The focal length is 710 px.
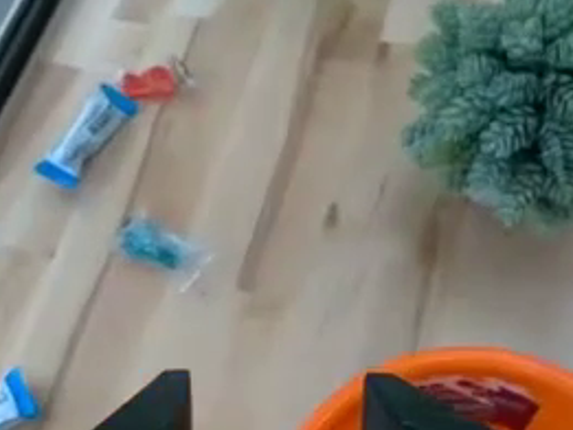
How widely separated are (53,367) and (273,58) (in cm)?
28.2

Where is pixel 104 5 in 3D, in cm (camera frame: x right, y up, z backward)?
(-15.4, 17.5, -59.9)

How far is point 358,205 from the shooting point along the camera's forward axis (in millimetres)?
489

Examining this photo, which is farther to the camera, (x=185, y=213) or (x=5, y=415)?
(x=185, y=213)

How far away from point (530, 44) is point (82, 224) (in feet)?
1.00

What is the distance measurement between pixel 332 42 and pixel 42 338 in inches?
12.08

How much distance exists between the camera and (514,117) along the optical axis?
1.247 feet

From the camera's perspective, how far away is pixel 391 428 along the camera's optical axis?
9.0 centimetres

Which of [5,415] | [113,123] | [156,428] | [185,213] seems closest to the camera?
[156,428]

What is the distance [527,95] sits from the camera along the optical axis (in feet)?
1.25

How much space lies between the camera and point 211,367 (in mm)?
440

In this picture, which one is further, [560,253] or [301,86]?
[301,86]

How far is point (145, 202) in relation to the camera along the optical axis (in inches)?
19.75

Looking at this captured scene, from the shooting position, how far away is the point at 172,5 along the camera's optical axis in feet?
1.94

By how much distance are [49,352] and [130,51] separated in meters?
0.25

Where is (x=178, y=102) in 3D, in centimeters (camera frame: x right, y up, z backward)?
(-8.3, 8.5, -54.4)

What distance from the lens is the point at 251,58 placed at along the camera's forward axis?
1.834ft

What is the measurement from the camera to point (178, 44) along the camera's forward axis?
0.57 metres

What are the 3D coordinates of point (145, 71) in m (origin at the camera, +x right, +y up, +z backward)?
(-0.110, 0.110, -0.553)

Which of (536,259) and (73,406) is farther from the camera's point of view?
(536,259)

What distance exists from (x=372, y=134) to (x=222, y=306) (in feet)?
0.54

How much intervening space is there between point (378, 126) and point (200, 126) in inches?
5.06

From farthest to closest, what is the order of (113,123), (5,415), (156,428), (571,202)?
(113,123), (5,415), (571,202), (156,428)
